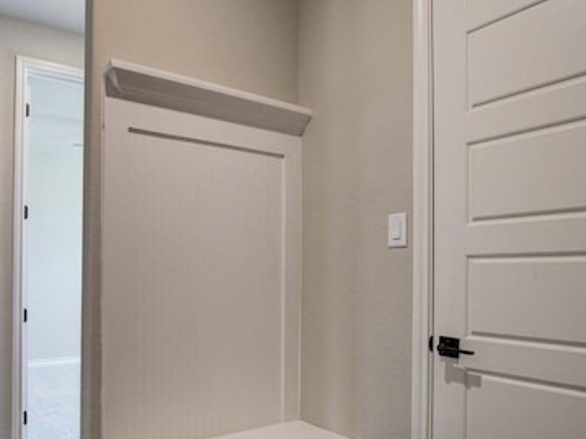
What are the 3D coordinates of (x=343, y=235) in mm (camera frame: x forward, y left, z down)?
(2046, -196, 76)

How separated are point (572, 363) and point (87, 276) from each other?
154 cm

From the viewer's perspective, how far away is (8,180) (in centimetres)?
262

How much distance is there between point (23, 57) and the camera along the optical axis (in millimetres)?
2744

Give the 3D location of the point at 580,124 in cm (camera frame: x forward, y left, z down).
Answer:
(150, -77, -25)

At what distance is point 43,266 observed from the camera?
18.1ft

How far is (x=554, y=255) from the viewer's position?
1.51 metres

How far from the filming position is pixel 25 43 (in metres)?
2.78

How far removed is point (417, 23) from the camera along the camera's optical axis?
1882 mm

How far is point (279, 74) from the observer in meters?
2.28

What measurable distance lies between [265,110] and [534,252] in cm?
114

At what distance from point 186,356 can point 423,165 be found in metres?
1.14

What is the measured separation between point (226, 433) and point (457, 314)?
1.02 m

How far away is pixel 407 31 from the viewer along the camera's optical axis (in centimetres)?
192

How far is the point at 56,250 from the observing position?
5.65 metres

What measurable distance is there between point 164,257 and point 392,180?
3.03ft

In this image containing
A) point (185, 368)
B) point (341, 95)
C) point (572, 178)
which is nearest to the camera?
point (572, 178)

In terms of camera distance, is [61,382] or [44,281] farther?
[44,281]

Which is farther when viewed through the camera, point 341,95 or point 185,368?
point 341,95

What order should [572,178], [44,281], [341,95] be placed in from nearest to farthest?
[572,178] < [341,95] < [44,281]

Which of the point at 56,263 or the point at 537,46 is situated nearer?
the point at 537,46

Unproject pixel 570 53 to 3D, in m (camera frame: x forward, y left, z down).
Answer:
(1.54, -0.76, -0.46)

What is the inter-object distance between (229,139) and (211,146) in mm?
90
